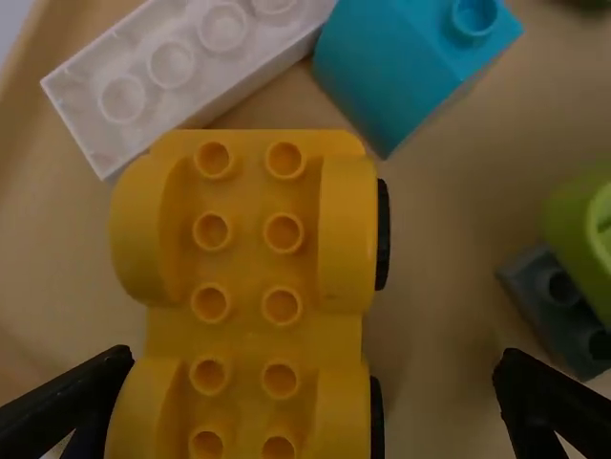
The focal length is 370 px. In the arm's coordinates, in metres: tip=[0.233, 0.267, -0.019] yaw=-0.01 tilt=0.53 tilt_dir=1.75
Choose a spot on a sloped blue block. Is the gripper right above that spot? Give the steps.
Sloped blue block: at (388, 56)
Spot straight below the gripper: (315, 368)
Offset right in the image: about 0.018 m
Offset up in the image: about 0.073 m
Image right, in the arm's axes = (cos(yaw), sin(yaw)) = (cos(-0.01), sin(-0.01)) = (1.000, -0.010)
Image up, in the arm's axes = (-sin(yaw), cos(yaw)) = (0.010, 1.000)
Move = offset right * image right + offset up * image up = 0.018 * (1.000, -0.010) + 0.073 * (0.010, 1.000) = (0.019, 0.073) m
New position = tip + move = (0.233, 0.267) + (0.019, 0.073) = (0.252, 0.340) m
Distance to move = sqrt(0.019^2 + 0.073^2) = 0.075 m
Lined up (within 0.02 m)? 0.075 >= 0.02, so no
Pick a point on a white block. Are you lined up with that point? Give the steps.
White block: at (195, 53)
Spot straight below the gripper: (315, 368)
Offset right in the image: about -0.031 m
Offset up in the image: about 0.083 m
Image right, in the arm's axes = (cos(yaw), sin(yaw)) = (cos(-0.01), sin(-0.01)) = (1.000, -0.010)
Image up, in the arm's axes = (-sin(yaw), cos(yaw)) = (0.010, 1.000)
Move = offset right * image right + offset up * image up = -0.031 * (1.000, -0.010) + 0.083 * (0.010, 1.000) = (-0.030, 0.083) m
New position = tip + move = (0.233, 0.267) + (-0.030, 0.083) = (0.203, 0.350) m
Distance to move = sqrt((-0.030)^2 + 0.083^2) = 0.088 m
Lined up (within 0.02 m)? 0.088 >= 0.02, so no
